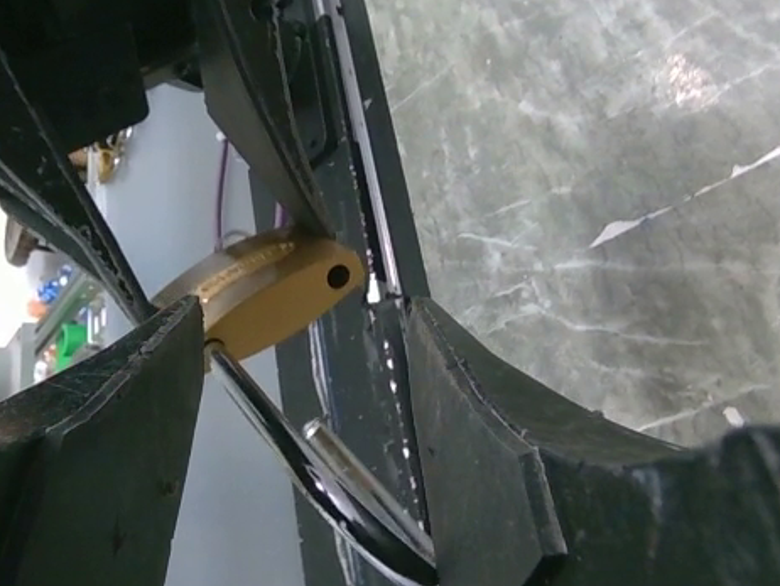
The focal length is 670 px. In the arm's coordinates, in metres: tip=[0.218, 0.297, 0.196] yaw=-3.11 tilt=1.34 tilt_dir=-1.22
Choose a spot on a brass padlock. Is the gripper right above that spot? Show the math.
Brass padlock: at (272, 282)
Where the gripper would land: (707, 363)
Error right in the image ≈ -0.038 m
Error up in the image ≈ 0.016 m
Image right, in the arm's axes = (cos(yaw), sin(yaw)) = (cos(-3.11), sin(-3.11)) = (-1.000, -0.032)
Image up, in the arm's axes = (-sin(yaw), cos(yaw)) = (0.032, -1.000)
Move = error right · image right + error up · image up = -0.038 · (-1.000, -0.032) + 0.016 · (0.032, -1.000) = (0.039, -0.015) m
Goal = tip + move = (0.218, 0.297) + (0.039, -0.015) = (0.257, 0.282) m
Distance to move = √(0.039² + (-0.015)²) = 0.042 m
Lined up (within 0.02 m)? 0.042 ≥ 0.02, so no
